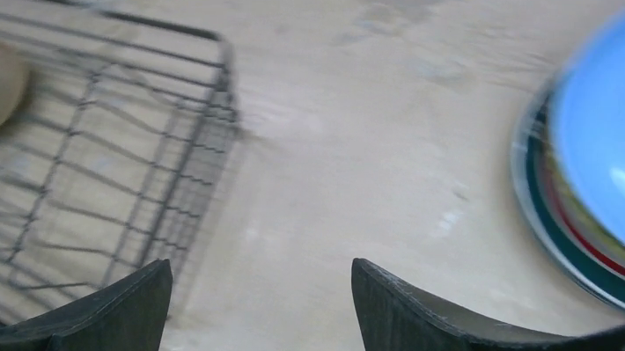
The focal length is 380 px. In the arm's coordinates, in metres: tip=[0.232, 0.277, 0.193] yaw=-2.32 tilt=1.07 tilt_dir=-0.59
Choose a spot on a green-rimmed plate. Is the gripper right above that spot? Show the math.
Green-rimmed plate: pixel (597, 280)
Where the gripper would land: (324, 284)
Gap right in the image: about 0.175 m
Gap up in the image: about -0.002 m
Image right, in the arm's axes = (cos(yaw), sin(yaw)) = (cos(-2.32), sin(-2.32)) = (-0.681, -0.732)
Image up, in the arm's axes = (-sin(yaw), cos(yaw)) = (0.732, -0.681)
Move = gap right * image right + gap up * image up = 0.175 * (-0.681, -0.732) + (-0.002) * (0.732, -0.681) = (-0.121, -0.127) m
Target = tip + move = (0.232, 0.277) + (-0.121, -0.127) = (0.111, 0.150) m
Length of the move = sqrt((-0.121)^2 + (-0.127)^2) = 0.175 m
Lined up (within 0.02 m)? 0.175 >= 0.02, so no
